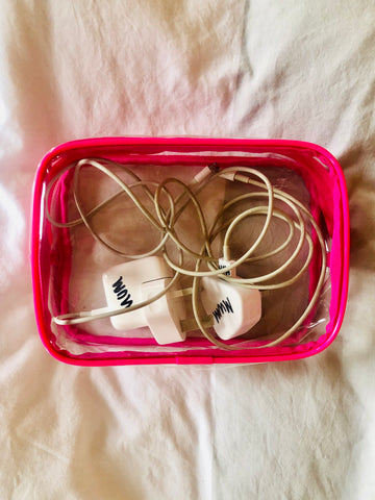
How far into the scene is the second white plug adapter at (230,306), counting from the camera? A rough figure will do.
0.40m
How far does the camera sit from the surface at (144,174)? A rough figure will do.
0.42m
The clear plastic pouch at (134,234) is how far from the camera? A rough figure will do.
0.43m
the depth at the surface at (115,277)? A rough figure will do.
0.41m
